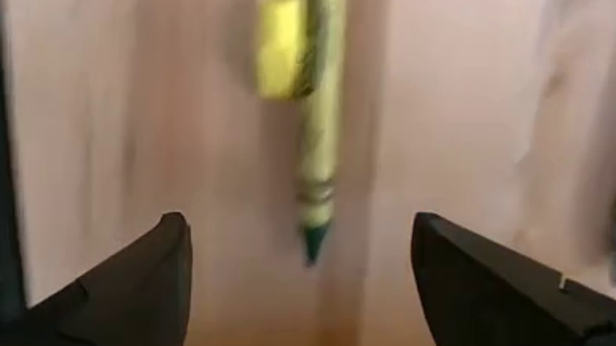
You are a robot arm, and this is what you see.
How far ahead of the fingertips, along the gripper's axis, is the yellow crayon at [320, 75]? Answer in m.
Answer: 0.022 meters
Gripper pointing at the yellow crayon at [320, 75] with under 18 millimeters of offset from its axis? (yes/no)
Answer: no
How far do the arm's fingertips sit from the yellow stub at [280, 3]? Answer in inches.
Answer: 2.0 inches
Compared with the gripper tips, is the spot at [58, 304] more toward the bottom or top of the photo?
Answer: bottom
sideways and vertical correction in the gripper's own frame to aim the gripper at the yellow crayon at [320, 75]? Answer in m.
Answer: 0.003 meters to the right and 0.029 meters up
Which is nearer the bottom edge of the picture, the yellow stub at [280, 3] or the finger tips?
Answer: the finger tips
